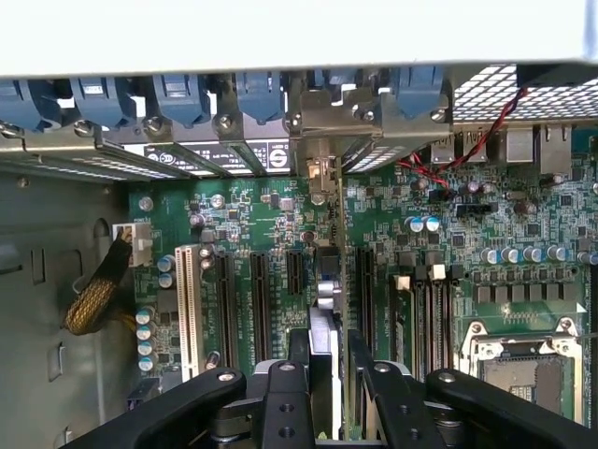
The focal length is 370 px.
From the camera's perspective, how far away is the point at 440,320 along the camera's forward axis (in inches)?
8.58

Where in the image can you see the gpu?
(328, 309)

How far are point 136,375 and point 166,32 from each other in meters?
0.207

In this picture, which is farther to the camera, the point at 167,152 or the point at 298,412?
the point at 167,152

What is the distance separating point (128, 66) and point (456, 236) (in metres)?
0.200

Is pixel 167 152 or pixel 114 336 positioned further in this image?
pixel 114 336

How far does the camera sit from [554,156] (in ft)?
0.615

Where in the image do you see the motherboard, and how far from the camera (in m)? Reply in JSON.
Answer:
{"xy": [523, 242], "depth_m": 0.219}

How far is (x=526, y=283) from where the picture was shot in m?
0.217

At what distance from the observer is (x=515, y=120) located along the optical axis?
0.180 meters

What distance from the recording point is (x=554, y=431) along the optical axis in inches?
2.94

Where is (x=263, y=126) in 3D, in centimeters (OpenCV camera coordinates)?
(-1.0, -2.9, 10.5)

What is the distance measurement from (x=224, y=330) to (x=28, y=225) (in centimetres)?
11.4

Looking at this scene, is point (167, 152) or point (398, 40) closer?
point (398, 40)

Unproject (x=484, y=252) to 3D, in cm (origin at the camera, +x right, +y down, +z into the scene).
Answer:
(10.9, 1.4, 21.5)

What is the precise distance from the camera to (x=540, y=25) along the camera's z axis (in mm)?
64

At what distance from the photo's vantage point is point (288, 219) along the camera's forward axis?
21.6 cm

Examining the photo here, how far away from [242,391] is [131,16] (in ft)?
0.291

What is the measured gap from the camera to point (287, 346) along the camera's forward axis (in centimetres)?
21.9
